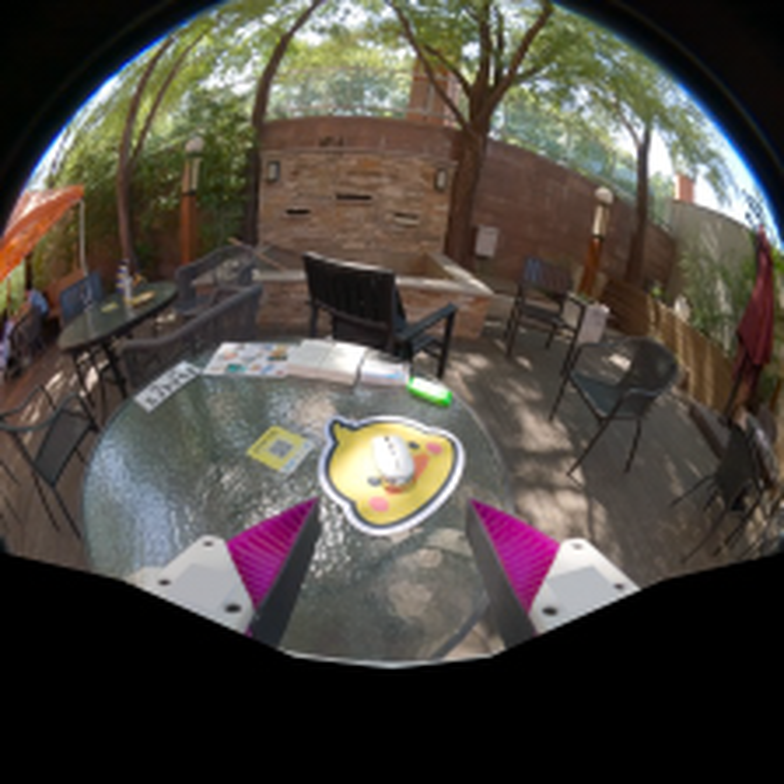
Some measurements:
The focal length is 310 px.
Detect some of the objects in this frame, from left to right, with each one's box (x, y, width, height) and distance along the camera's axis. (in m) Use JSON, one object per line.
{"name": "round glass patio table", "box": [84, 374, 427, 288], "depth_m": 0.380}
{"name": "black metal chair", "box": [122, 284, 140, 104], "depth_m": 0.915}
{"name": "lamp post", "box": [182, 136, 21, 130], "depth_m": 2.108}
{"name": "yellow square card", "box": [248, 427, 64, 45], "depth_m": 0.466}
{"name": "black metal chair", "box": [304, 252, 154, 126], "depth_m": 1.129}
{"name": "yellow cartoon mouse pad", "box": [318, 416, 148, 120], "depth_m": 0.445}
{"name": "white computer mouse", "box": [371, 434, 42, 52], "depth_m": 0.459}
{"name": "bright green case", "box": [406, 378, 46, 28], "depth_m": 0.619}
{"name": "black metal chair", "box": [504, 259, 70, 98], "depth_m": 2.531}
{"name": "black metal chair", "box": [550, 336, 129, 140], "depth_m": 1.113}
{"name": "lamp post", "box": [578, 186, 34, 112], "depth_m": 2.574}

